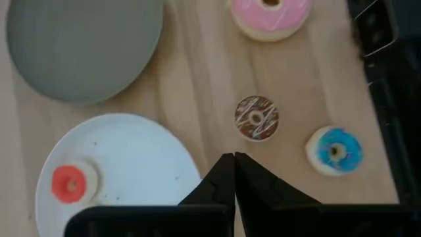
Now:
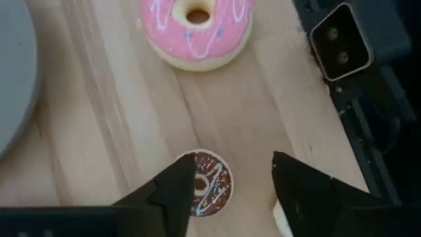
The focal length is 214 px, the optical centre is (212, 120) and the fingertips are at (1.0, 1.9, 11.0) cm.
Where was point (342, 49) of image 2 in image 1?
[377, 31]
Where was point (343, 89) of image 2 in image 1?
[375, 64]
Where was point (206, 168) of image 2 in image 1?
[263, 106]
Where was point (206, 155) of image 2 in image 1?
[264, 98]
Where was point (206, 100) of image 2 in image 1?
[266, 63]
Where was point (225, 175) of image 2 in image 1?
[276, 113]
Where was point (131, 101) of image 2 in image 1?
[213, 58]
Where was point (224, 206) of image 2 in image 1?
[272, 135]
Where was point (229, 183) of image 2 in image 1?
[277, 119]
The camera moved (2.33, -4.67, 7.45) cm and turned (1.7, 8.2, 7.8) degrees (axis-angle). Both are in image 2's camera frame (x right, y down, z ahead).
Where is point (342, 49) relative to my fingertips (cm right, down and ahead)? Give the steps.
In image 1: (377, 31)
Lens distortion: small, but the point shifts too little to triangulate reliably
Depth by eye ≈ 14.2 cm
Right of the camera ≈ 8.8 cm
Down from the camera ≈ -4.8 cm
From the fingertips = (right, down, depth) - fingertips = (8.8, -4.8, 14.2) - (1.0, 1.9, 11.0) = (7.8, -6.7, 3.2) cm
Between the fingers? no
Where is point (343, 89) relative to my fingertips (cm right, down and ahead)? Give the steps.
In image 1: (375, 64)
Lens distortion: small, but the point shifts too little to triangulate reliably
Depth by eye ≈ 16.8 cm
Right of the camera = (x - centre x) * depth / focal length = (343 - 212) * 16.8 / 214 = 10.3 cm
Down from the camera = (y - centre y) * depth / focal length = (89 - 120) * 16.8 / 214 = -2.4 cm
From the fingertips = (right, down, depth) - fingertips = (10.3, -2.4, 16.8) - (1.0, 1.9, 11.0) = (9.3, -4.3, 5.8) cm
Between the fingers? no
